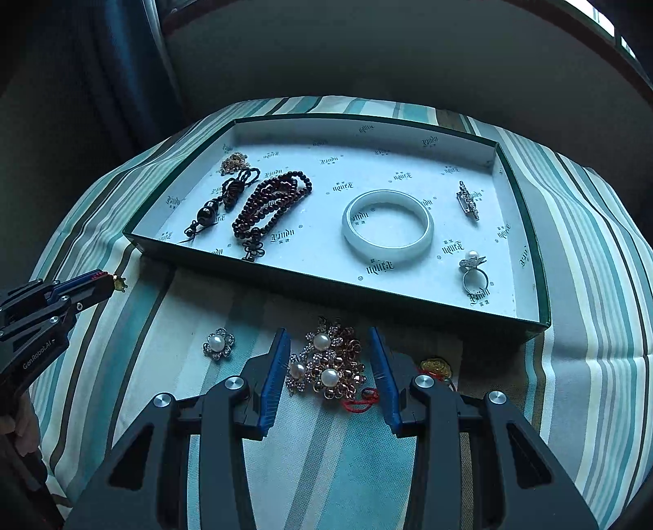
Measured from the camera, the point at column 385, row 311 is 13.1 cm away.
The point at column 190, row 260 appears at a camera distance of 16.0 cm.
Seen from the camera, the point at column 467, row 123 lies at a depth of 33.2 cm.
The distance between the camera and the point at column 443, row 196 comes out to 20.0 cm.
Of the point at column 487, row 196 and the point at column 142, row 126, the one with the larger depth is the point at column 142, row 126.
